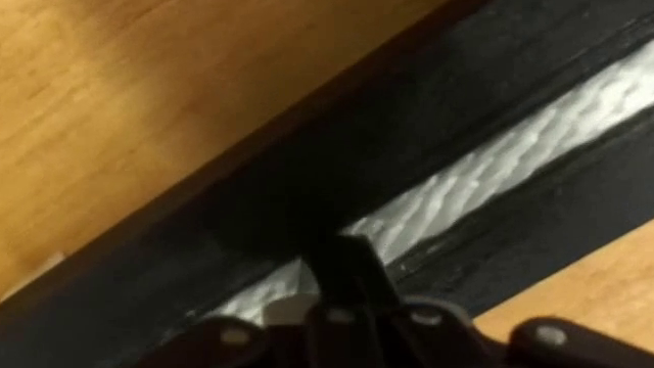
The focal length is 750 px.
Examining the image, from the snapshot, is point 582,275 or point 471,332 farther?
point 582,275

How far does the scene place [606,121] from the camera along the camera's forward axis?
17.1 centimetres

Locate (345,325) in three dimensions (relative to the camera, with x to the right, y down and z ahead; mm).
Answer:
(3, 24, 126)

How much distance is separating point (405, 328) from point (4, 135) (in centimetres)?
13.5

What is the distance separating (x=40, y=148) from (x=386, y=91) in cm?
10.7

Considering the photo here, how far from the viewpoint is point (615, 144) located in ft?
0.569

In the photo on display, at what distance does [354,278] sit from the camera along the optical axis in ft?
0.481

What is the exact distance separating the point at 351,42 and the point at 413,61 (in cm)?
5.8

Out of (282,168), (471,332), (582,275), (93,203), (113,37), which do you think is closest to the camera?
(471,332)

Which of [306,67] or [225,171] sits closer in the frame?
[225,171]

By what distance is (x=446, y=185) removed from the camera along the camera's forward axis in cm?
17.1

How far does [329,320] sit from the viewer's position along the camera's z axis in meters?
0.127

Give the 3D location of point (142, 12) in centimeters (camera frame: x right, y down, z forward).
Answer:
(-4.9, -4.6, 19.7)

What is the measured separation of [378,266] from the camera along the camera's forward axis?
153 mm

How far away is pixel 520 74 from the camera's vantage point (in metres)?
0.163

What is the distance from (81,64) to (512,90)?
4.40 inches

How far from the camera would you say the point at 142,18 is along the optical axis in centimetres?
19.8

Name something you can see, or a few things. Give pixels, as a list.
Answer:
- string (580,117)
